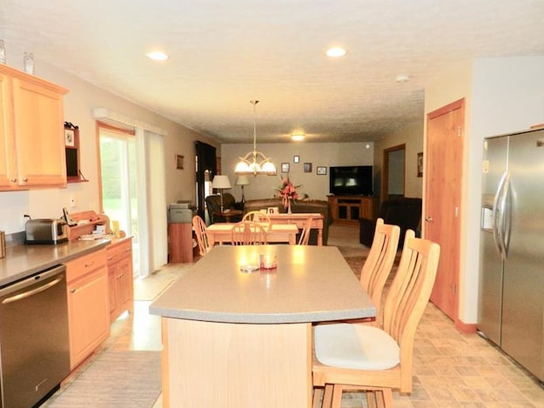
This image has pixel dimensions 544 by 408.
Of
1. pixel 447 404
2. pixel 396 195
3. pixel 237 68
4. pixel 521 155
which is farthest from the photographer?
pixel 396 195

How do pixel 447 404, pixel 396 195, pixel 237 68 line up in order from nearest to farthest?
pixel 447 404, pixel 237 68, pixel 396 195

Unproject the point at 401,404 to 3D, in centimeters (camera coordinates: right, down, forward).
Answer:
(81, 124, 225)

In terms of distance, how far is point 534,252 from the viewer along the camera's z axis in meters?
2.50

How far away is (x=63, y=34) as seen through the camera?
2.52 meters

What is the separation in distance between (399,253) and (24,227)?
578 cm

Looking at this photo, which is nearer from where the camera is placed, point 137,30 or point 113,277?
point 137,30

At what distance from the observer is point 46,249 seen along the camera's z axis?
2.66m

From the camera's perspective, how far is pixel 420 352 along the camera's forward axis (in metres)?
2.91

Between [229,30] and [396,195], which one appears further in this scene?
[396,195]

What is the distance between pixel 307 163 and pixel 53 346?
9096 millimetres

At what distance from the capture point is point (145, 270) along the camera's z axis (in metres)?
5.25

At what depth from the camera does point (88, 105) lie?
3.76 metres

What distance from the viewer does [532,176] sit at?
8.33ft

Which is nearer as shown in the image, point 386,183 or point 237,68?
point 237,68

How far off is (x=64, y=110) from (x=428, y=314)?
160 inches

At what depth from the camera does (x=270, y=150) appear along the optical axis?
10830 mm

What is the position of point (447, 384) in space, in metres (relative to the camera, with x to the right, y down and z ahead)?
(1.19, 1.23, 2.46)

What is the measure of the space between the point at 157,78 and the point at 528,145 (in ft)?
10.8

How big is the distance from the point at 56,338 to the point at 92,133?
2.28 m

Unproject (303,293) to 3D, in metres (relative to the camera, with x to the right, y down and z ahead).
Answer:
(0.14, 0.41, 1.65)

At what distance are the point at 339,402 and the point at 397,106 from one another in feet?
14.9

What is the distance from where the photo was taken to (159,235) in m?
5.61
